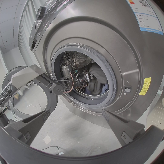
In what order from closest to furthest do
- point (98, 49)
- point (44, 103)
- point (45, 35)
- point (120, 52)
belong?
1. point (120, 52)
2. point (98, 49)
3. point (45, 35)
4. point (44, 103)

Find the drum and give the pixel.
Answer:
(76, 58)

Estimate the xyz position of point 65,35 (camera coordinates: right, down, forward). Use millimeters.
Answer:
(-45, -139, 131)

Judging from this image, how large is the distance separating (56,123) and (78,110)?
39.8cm

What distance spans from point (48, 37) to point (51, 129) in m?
0.820

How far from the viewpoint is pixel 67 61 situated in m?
0.293

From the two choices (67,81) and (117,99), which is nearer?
(117,99)

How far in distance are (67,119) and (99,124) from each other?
357 mm

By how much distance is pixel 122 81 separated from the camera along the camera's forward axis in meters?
0.134

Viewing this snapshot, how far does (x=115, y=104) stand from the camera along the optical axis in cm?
19.3

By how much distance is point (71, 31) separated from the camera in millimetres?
116

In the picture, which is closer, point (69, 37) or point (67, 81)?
point (69, 37)

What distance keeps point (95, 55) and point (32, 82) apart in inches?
14.37

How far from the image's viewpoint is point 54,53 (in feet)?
0.622

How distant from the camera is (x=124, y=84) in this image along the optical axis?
135 millimetres

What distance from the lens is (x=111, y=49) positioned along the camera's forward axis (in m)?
0.106

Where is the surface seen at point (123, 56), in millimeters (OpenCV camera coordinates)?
(91, -54, 101)

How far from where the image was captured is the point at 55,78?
0.309 metres
